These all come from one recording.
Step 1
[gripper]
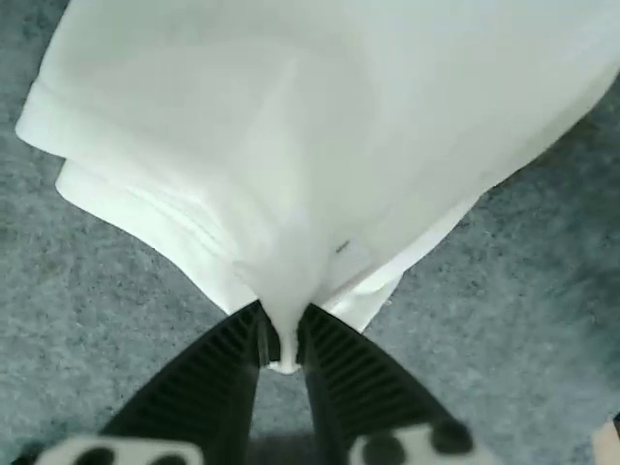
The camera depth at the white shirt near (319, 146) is 16.6 centimetres.
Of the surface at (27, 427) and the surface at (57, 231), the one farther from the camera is the surface at (27, 427).
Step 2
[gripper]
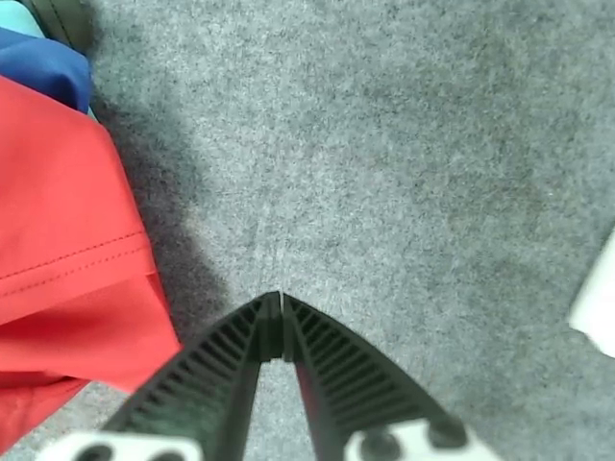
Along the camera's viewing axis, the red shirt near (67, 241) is 16.5 centimetres out.
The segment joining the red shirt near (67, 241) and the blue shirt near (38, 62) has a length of 6.9 centimetres.
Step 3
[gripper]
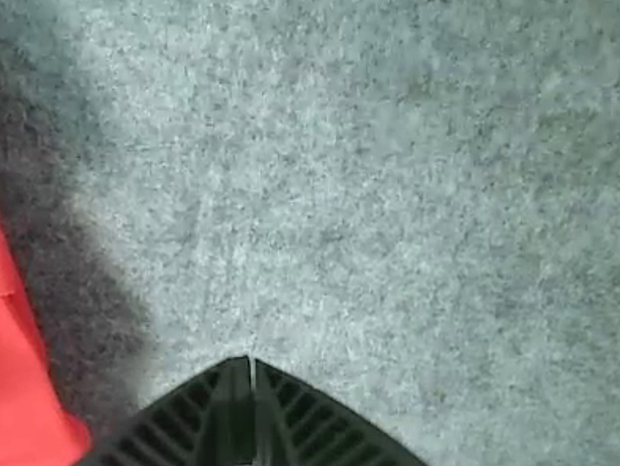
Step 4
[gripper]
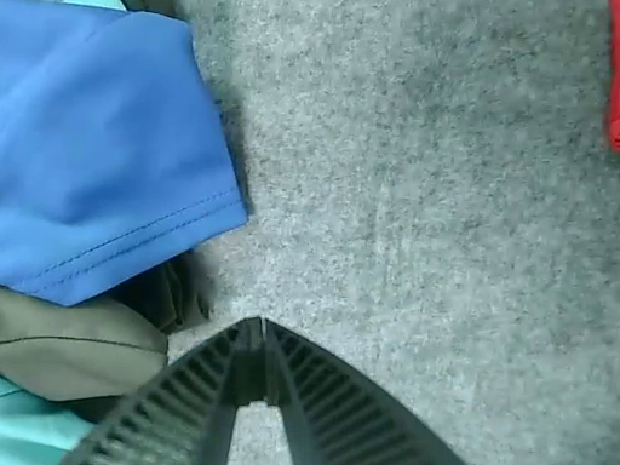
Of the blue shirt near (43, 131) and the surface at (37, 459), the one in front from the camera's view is the blue shirt near (43, 131).
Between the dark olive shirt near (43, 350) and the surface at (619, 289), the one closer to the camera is the dark olive shirt near (43, 350).
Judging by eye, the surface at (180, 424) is 9.3 centimetres from the camera.
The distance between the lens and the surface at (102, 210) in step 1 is 17.1 centimetres.
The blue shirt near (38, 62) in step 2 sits 16.5 centimetres from the camera.
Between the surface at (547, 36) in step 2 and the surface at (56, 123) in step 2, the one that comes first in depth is the surface at (56, 123) in step 2.
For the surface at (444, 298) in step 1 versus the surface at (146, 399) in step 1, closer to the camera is the surface at (146, 399) in step 1.
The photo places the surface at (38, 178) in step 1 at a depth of 16.7 centimetres.
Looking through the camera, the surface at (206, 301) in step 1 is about 18.8 centimetres away.
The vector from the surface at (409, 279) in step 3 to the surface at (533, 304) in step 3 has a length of 4.1 centimetres.
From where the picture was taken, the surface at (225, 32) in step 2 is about 20.6 centimetres away.
